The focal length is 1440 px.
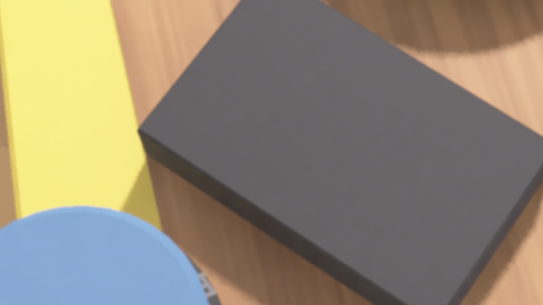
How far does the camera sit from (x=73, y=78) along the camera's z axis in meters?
0.45

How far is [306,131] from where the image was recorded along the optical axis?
415mm

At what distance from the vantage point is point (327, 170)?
16.15 inches

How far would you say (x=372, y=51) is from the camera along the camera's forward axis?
16.65 inches

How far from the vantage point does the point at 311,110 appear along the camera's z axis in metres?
0.42

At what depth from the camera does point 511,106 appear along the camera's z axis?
435 millimetres

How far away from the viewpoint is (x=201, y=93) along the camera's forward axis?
422mm

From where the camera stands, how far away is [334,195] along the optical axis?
0.41 m
